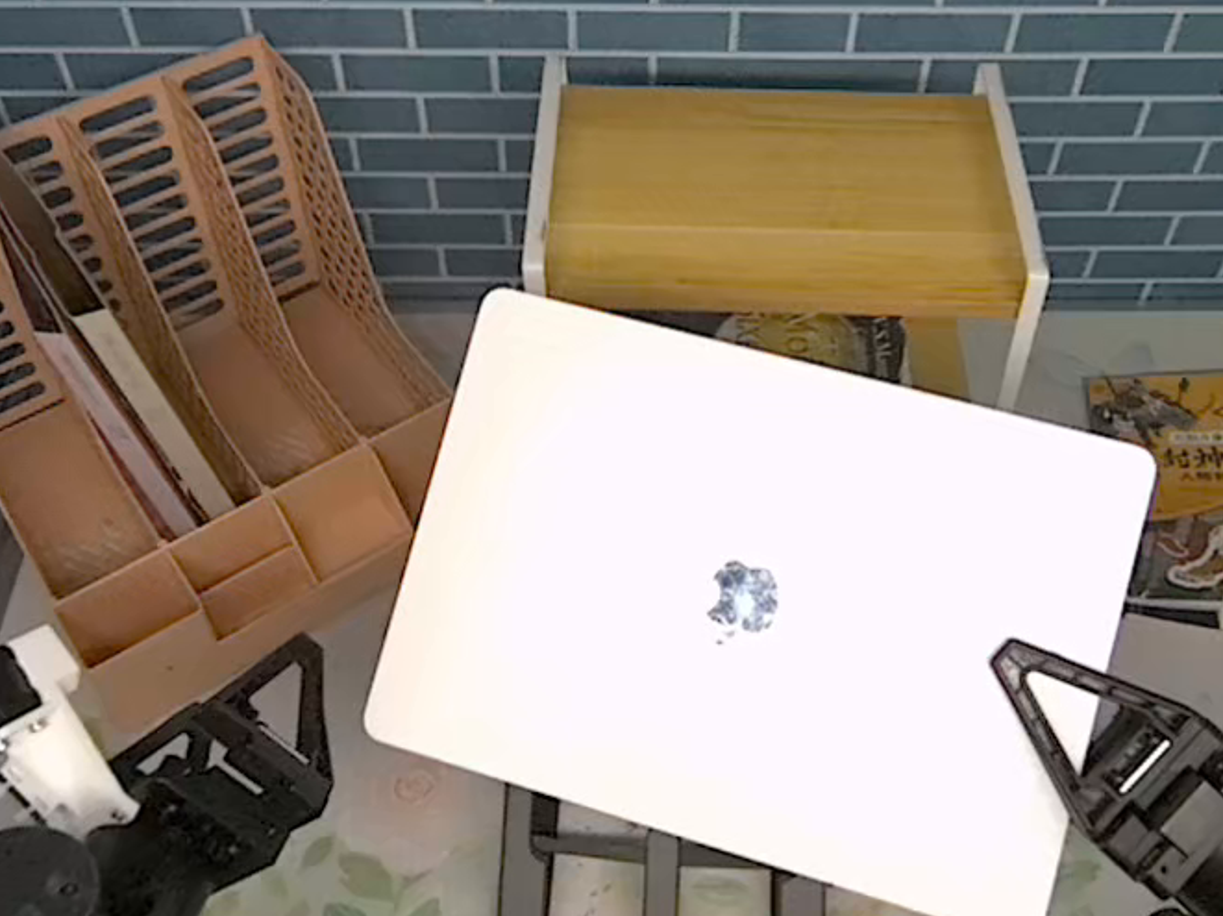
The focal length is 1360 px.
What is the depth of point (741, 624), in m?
0.591
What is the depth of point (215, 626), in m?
0.960
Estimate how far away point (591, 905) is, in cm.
89.2
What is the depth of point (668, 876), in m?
0.847
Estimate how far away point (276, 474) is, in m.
0.991
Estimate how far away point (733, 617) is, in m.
0.591
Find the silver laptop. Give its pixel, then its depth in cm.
(752, 606), 58.9 cm
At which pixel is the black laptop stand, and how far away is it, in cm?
(533, 835), 85.6 cm
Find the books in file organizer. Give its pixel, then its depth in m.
(172, 493), 0.938 m
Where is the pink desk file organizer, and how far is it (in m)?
(185, 374), 1.023 m
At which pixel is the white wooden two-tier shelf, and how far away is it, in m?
(898, 228), 0.824 m
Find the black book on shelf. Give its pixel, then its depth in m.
(839, 337), 0.971 m
